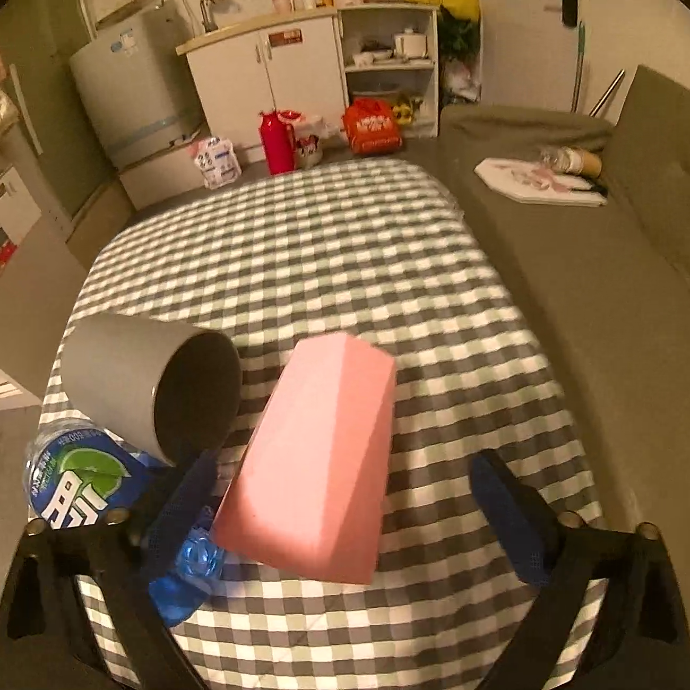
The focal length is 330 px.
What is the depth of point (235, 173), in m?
1.39
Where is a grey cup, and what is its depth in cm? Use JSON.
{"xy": [139, 370], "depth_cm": 12.1}
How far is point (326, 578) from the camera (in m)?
0.09
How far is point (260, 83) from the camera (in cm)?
110.2
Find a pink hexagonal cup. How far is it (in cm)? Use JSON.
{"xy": [301, 509], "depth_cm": 9.7}
